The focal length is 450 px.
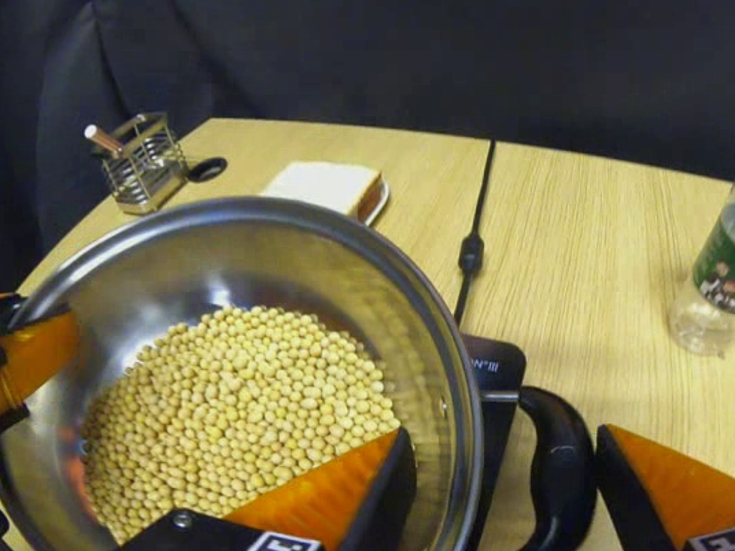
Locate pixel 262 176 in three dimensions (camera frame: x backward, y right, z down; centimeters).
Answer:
(-49.1, -12.7, -12.5)

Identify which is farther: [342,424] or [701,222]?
[701,222]

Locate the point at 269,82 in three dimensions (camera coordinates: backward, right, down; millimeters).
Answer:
(-617, -172, -327)

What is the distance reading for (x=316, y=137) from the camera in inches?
22.02

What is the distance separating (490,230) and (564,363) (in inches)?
6.32

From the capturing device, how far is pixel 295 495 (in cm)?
11.1

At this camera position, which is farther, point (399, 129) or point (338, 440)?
point (399, 129)

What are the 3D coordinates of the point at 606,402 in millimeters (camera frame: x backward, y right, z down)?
(-243, 148, 98)

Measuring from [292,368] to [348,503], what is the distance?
4.87 inches

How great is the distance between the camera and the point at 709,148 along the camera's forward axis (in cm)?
40.5

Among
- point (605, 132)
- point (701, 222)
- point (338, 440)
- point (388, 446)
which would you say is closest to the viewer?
point (388, 446)

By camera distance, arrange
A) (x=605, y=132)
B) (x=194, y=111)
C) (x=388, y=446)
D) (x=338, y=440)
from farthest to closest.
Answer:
(x=194, y=111)
(x=605, y=132)
(x=338, y=440)
(x=388, y=446)

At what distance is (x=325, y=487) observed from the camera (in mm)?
116

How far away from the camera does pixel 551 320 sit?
0.30 meters

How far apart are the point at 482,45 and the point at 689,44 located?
249 mm

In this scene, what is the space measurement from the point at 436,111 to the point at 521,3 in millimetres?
202

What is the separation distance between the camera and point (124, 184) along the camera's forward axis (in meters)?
0.41

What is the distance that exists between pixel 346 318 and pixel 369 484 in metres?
0.12

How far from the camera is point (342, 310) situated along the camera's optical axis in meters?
0.23

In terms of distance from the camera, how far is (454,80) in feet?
1.63

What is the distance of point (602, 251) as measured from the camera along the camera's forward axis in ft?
1.12

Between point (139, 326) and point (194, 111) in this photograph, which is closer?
point (139, 326)

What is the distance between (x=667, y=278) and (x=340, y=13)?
527 mm
